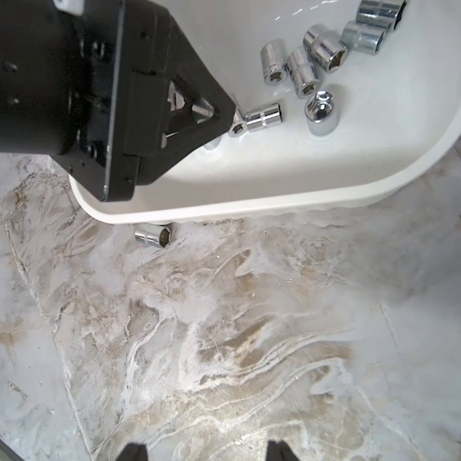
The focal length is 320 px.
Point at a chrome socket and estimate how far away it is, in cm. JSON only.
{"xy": [323, 45], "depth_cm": 21.3}
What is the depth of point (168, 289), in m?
0.27
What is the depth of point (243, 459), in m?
0.23
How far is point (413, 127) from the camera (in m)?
0.20
